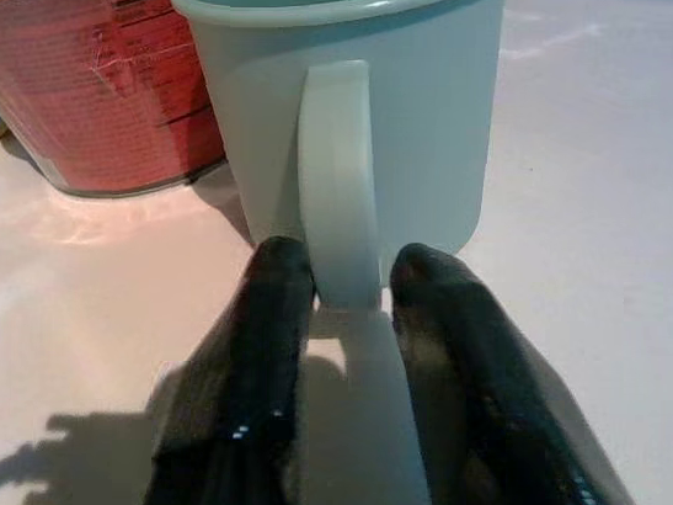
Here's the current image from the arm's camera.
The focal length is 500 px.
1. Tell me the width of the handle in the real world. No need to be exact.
That'd be about 13 millimeters.
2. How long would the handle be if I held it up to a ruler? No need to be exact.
I make the handle about 49 millimeters.
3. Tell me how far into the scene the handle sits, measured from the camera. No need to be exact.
91 millimeters from the camera.
